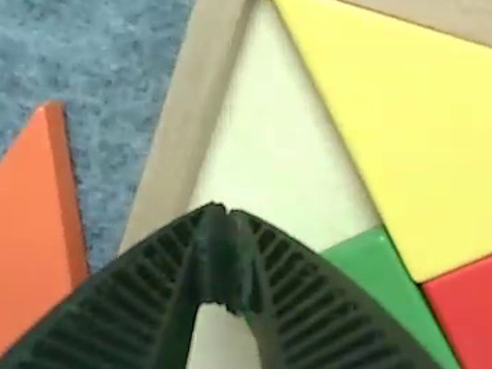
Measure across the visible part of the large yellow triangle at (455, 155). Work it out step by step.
Physical size ≈ 4.7 cm
Opposite edges: (417, 279), (489, 49)
Size in the image = √((489 - 417)² + (279 - 49)²) = 241 px
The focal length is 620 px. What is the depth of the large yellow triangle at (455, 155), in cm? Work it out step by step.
Distance = focal length × physical size / size in the image = 620 × 4.7 / 241 = 12.1 cm
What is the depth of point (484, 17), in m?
0.12
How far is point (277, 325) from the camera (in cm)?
9.3
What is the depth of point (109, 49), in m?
0.14
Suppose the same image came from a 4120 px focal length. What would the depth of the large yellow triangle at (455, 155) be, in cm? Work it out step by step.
Distance = focal length × physical size / size in the image = 4120 × 4.7 / 241 = 80.3 cm
